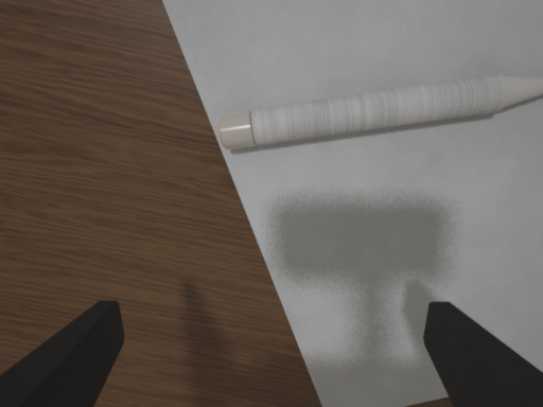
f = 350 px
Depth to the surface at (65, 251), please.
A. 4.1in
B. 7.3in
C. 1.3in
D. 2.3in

B. 7.3in

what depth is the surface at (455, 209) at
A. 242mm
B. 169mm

B. 169mm

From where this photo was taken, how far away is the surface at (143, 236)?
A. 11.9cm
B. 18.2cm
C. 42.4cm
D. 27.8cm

B. 18.2cm

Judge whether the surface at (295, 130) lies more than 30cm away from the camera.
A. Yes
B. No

B. No

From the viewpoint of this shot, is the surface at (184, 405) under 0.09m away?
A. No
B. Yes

A. No

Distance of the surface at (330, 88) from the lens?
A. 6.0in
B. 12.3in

A. 6.0in

